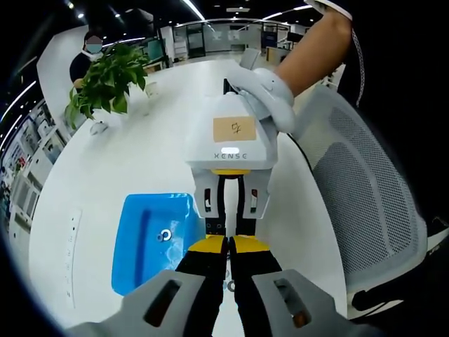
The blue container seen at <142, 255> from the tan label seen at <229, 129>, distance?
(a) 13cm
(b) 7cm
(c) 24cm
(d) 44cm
c
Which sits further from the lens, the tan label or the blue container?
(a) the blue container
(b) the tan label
a
